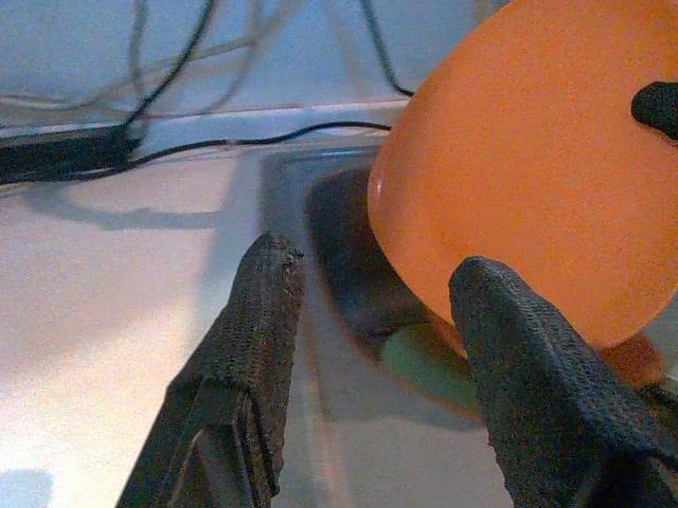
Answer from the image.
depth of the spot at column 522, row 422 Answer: Approximately 70 mm.
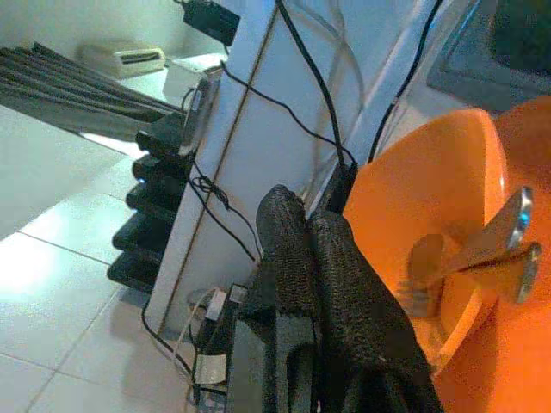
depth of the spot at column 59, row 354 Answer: Approximately 652 mm.
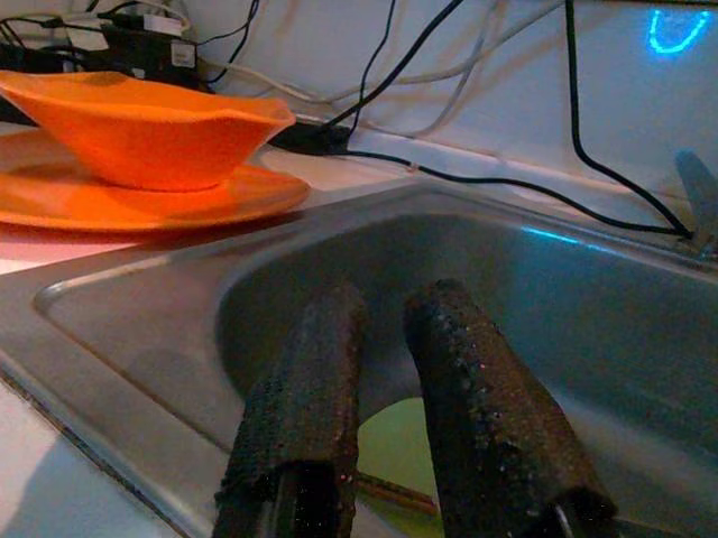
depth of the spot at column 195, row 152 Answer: Approximately 280 mm.
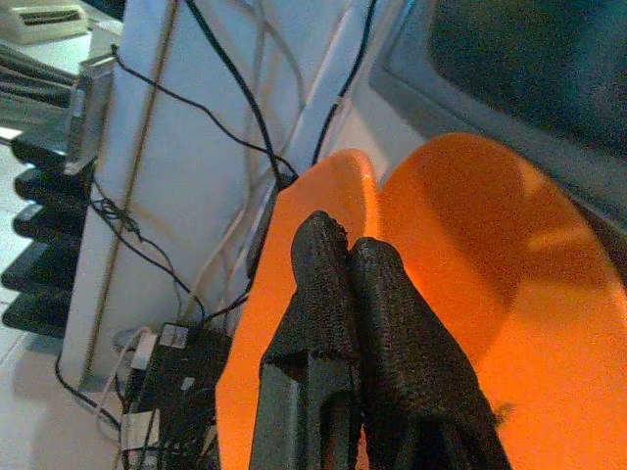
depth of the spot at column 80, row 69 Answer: Approximately 376 mm.
